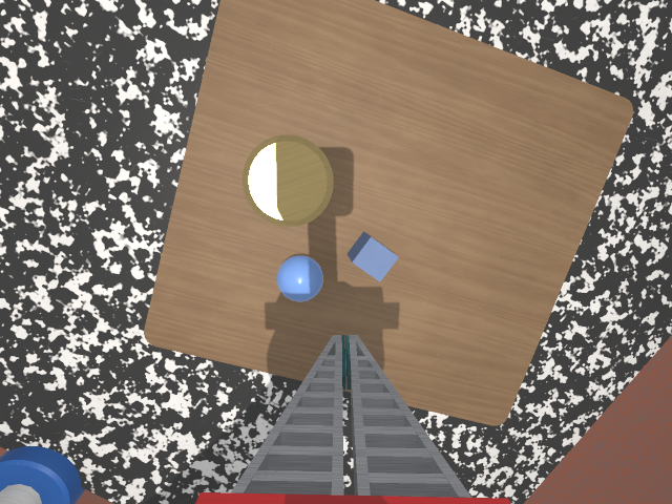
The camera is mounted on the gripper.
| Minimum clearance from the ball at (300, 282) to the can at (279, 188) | 3.9 cm |
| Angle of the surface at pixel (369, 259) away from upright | 90 degrees |
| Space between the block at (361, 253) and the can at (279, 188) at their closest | 5.3 cm |
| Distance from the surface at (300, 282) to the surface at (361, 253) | 5.9 cm |
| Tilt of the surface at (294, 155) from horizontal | 0 degrees |
